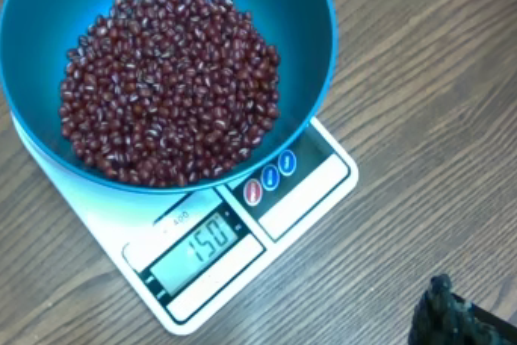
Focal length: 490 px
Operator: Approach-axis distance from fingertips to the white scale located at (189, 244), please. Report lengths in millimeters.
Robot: The white scale lies ahead of the gripper tips, along the gripper axis, by 163 mm.
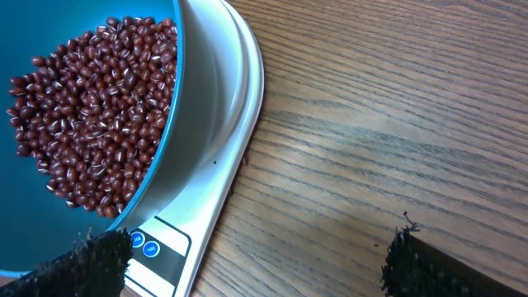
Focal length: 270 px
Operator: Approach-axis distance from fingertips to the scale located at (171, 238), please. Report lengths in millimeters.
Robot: The scale lies ahead of the gripper tips, along the gripper axis, by 68 mm.
